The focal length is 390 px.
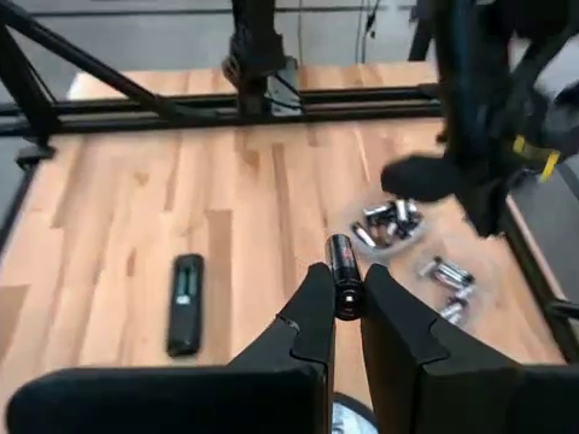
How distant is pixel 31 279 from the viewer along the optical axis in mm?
540

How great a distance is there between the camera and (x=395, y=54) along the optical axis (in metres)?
1.999

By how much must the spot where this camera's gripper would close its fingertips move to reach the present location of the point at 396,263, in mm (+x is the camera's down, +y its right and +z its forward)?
(47, 135, 438)

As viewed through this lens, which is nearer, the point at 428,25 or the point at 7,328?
the point at 428,25

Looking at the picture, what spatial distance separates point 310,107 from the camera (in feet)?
2.466

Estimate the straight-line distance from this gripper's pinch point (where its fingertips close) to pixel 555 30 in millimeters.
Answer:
236

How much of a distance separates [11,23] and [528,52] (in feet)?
2.075

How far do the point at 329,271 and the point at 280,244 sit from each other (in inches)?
18.61

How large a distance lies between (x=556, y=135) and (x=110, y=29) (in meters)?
2.669

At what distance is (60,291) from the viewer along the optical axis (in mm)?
530

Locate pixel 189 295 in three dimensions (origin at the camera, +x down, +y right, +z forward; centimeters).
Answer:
(10.1, -12.6, 50.7)

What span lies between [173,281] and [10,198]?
32.8 cm

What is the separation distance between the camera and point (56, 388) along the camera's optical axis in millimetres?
35

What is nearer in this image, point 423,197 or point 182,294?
point 423,197

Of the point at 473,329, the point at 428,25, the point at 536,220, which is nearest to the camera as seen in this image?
the point at 428,25

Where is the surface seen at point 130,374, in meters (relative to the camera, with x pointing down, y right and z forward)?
(0.014, -0.014, 0.035)

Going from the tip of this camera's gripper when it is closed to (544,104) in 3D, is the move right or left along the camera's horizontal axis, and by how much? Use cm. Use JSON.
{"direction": "right", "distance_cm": 16.0}

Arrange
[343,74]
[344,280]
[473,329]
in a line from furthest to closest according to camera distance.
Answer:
[343,74] > [473,329] > [344,280]

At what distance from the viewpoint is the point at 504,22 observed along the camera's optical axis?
0.251m

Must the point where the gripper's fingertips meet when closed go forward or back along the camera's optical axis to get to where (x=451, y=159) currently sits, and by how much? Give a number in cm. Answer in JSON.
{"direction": "forward", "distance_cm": 20.8}

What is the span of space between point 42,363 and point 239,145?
1.400 feet

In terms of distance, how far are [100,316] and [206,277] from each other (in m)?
0.138

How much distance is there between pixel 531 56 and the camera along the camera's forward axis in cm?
26.0

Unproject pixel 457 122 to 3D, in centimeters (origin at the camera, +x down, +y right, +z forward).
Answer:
(-7.7, 13.7, 31.0)

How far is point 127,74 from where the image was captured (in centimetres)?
81.9

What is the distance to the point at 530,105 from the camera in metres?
0.267

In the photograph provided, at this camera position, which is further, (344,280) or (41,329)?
(41,329)
